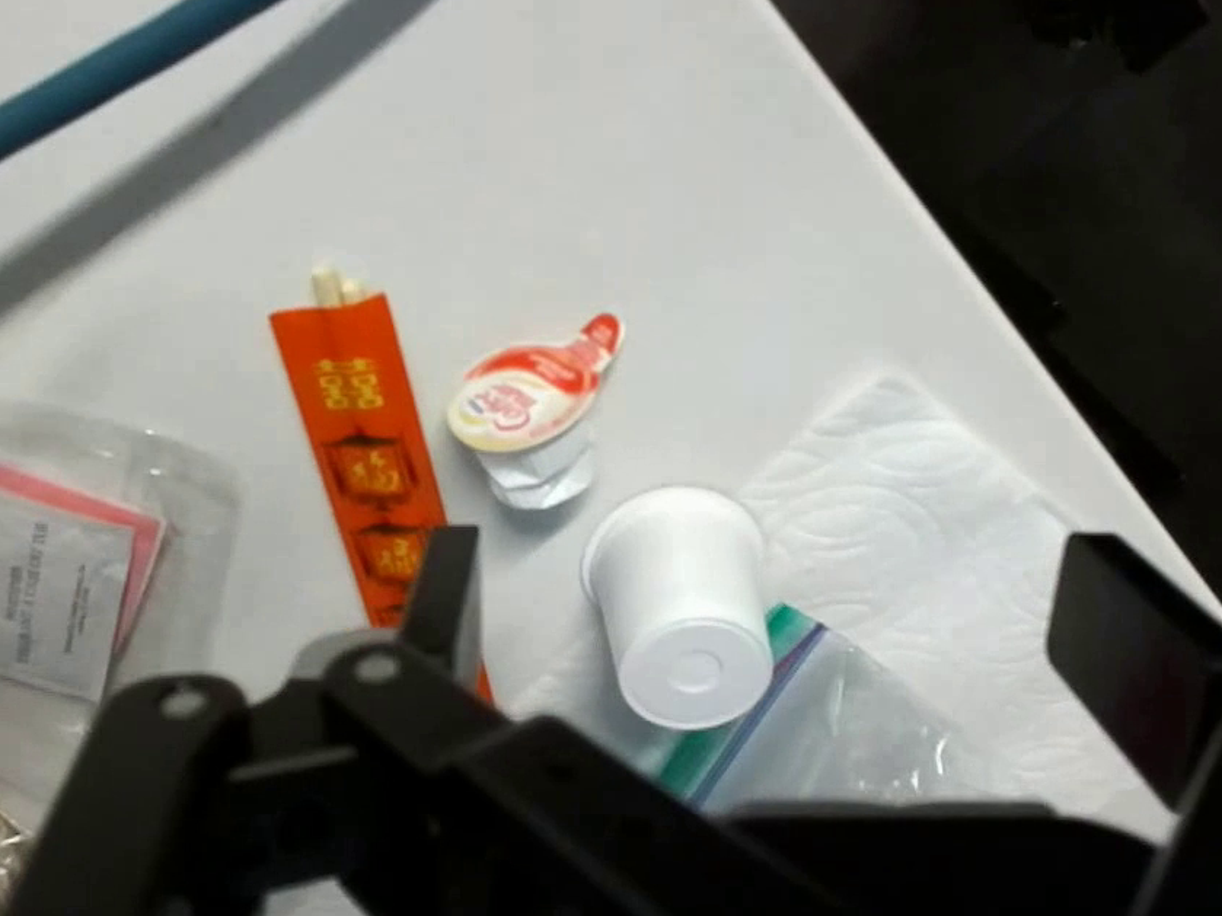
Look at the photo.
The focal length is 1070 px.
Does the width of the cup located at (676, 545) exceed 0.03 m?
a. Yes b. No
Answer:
a.
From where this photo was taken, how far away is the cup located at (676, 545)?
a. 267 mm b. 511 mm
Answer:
a.
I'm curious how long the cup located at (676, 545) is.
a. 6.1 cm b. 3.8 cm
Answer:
a.
